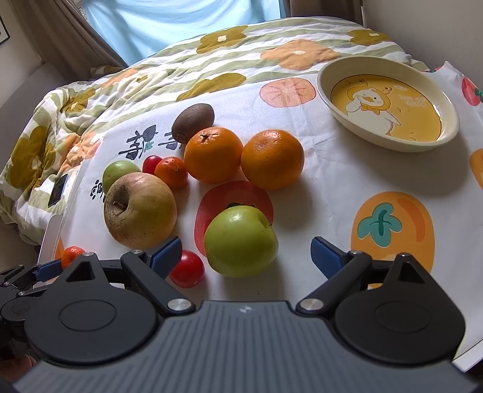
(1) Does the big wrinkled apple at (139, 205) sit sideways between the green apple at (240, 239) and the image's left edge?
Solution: Yes
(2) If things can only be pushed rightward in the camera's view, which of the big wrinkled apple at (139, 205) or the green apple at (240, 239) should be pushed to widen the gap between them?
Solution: The green apple
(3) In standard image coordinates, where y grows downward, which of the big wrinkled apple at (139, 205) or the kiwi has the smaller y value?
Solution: The kiwi
